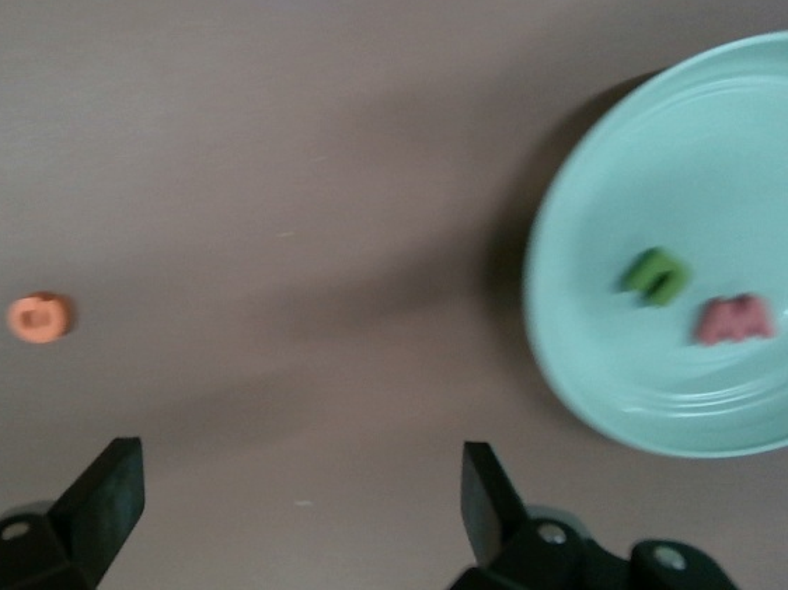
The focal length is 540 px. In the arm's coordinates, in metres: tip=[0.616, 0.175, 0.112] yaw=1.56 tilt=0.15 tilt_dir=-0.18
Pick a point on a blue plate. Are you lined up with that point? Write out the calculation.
Blue plate: pixel (680, 173)
Going straight down, the gripper lands at: (324, 315)
Gap right in the picture ~ 0.166 m
Gap up in the picture ~ 0.070 m
Picture right, in the arm's axes = (cos(yaw), sin(yaw)) = (cos(1.56), sin(1.56)) = (0.011, 1.000)
Picture up, in the arm's axes = (-sin(yaw), cos(yaw)) = (-1.000, 0.011)
Move = gap right * picture right + gap up * picture up = 0.166 * (0.011, 1.000) + 0.070 * (-1.000, 0.011) = (-0.068, 0.167) m
Goal = tip + move = (0.616, 0.175) + (-0.068, 0.167) = (0.548, 0.342) m
Length of the move = sqrt((-0.068)**2 + 0.167**2) = 0.180 m
Lined up (within 0.02 m)? 0.180 >= 0.02, so no
